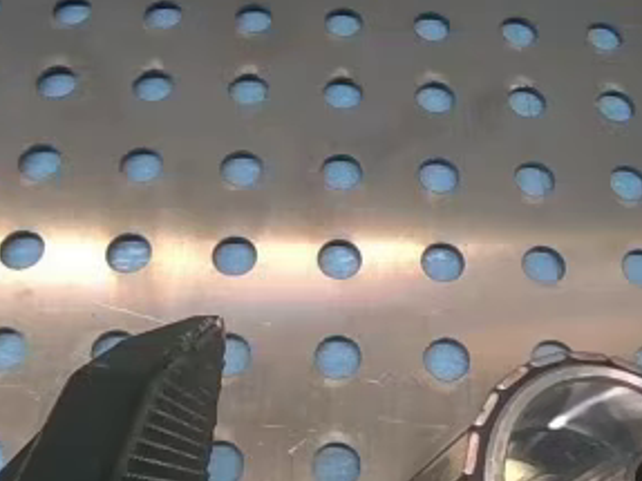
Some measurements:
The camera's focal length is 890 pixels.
Input: checking depth order, pixel [32, 450] or pixel [363, 104] nearer the camera?
Output: Pixel [32, 450].
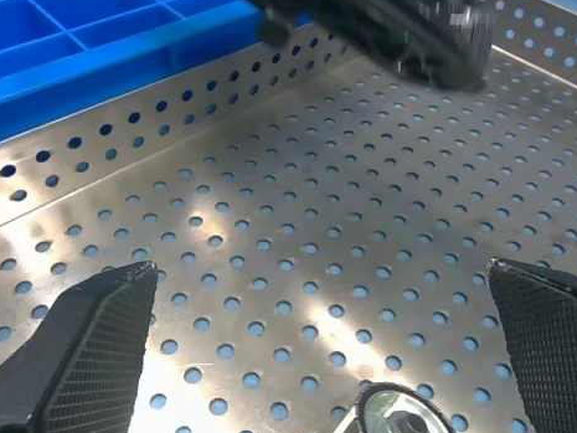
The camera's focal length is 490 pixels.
Input: checking depth order, pixel [295, 379] or pixel [463, 299] nearer the camera?
Output: Pixel [295, 379].
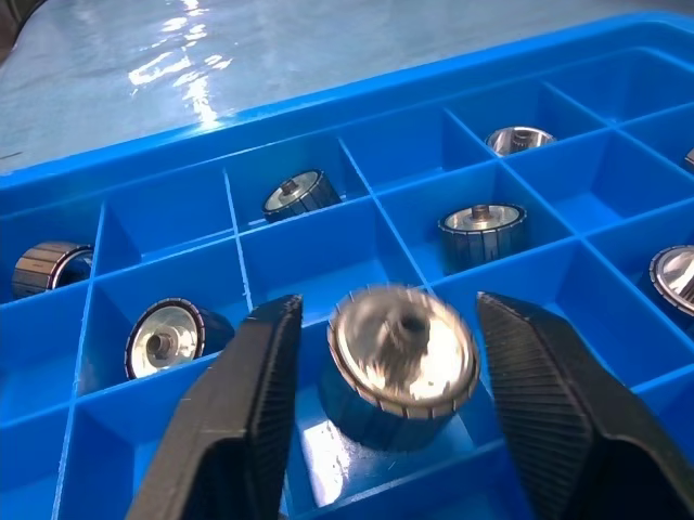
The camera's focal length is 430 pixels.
Input: checking depth order, pixel [573, 486] or pixel [425, 98] nearer the camera?
Output: Pixel [573, 486].
